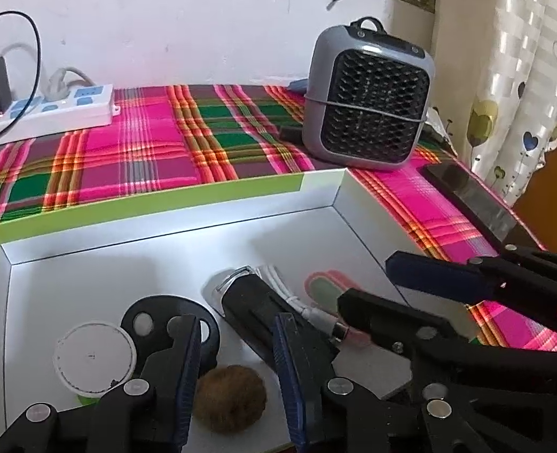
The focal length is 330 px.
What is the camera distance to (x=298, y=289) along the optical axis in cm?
19.2

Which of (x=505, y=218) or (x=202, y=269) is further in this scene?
(x=505, y=218)

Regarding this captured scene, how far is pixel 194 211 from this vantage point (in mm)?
199

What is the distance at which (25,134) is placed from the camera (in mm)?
269

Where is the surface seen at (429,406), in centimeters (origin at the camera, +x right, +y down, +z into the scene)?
(4.0, 4.5, 6.9)

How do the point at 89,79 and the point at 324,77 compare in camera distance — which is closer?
the point at 324,77

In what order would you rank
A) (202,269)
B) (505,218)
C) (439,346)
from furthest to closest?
(505,218) > (202,269) > (439,346)

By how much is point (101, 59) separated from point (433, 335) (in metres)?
0.469

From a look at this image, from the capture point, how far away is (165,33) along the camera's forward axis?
1.225ft

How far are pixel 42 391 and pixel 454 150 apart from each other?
0.522 meters

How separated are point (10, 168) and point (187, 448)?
0.942 feet

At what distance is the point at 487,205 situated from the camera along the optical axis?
0.316 metres

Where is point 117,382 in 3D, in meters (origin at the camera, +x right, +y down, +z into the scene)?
(-0.058, 0.057, 0.100)

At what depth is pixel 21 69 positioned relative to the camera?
308 millimetres

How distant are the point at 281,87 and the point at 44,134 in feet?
1.132

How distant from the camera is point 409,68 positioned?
25.0 cm

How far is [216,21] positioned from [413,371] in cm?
46.2

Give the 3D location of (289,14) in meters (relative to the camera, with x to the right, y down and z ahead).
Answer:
(0.026, -0.316, 0.418)

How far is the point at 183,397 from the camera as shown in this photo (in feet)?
0.250

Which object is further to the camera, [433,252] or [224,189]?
[433,252]

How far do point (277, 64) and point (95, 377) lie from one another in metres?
0.481

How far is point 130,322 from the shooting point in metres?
0.129

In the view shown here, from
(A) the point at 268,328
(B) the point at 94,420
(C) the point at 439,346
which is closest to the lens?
(B) the point at 94,420
